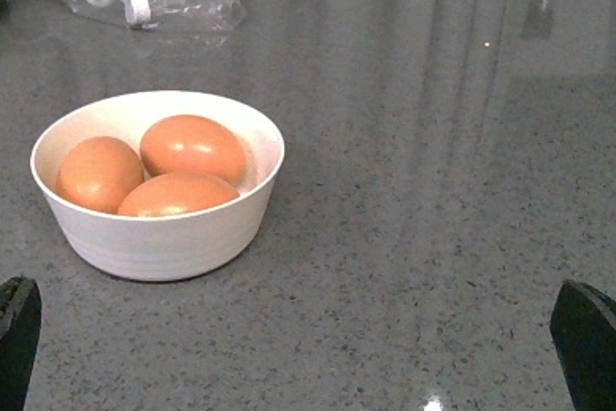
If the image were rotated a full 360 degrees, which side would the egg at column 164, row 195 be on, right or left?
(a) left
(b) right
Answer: a
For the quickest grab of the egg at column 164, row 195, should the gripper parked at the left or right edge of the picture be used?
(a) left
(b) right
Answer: a
